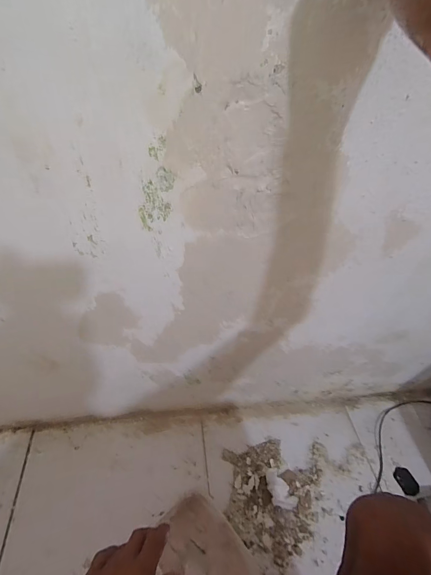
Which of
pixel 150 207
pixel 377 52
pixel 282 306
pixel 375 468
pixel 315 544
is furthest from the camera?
pixel 375 468

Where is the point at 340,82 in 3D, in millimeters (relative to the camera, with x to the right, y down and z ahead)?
(121, -197, 294)

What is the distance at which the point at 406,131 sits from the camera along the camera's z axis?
0.335 m

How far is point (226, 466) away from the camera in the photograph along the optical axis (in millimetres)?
714

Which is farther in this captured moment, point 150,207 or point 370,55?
point 150,207

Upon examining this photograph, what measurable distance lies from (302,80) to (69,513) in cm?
84.8

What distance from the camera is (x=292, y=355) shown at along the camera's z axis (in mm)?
652

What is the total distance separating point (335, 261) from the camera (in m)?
0.465

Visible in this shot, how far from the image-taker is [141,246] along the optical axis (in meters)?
0.402

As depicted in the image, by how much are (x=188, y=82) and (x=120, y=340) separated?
0.406 meters

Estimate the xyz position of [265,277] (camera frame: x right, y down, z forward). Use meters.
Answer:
(0.078, -0.015, 0.476)

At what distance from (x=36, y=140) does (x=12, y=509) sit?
0.736m

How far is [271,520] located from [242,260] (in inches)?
22.91

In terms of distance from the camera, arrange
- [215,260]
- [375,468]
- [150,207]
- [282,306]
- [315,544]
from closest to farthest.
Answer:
[150,207]
[215,260]
[282,306]
[315,544]
[375,468]

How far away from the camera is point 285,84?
0.943 ft

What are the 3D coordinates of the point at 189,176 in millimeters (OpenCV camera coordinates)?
(-29, -125, 343)

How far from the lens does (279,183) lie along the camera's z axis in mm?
362

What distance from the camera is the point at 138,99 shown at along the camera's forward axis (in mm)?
283

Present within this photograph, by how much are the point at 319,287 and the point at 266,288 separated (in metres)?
0.088

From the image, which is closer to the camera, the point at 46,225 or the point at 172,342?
the point at 46,225

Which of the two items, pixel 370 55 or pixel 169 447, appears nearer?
pixel 370 55

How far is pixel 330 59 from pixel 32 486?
0.903m

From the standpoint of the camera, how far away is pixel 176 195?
35.6 centimetres
